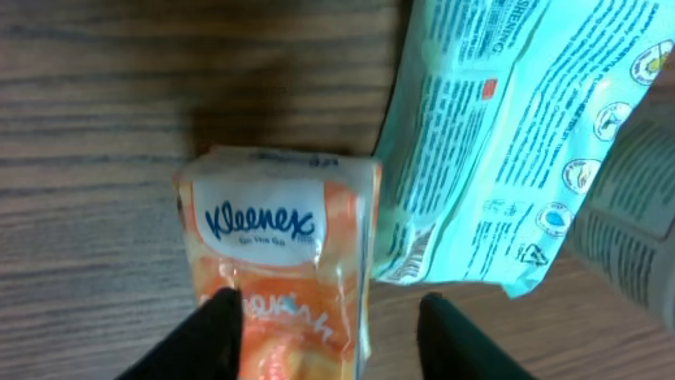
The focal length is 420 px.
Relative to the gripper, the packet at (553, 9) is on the right.
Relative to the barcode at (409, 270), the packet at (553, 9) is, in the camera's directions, 30 mm to the right, 72 mm up and 31 mm back.
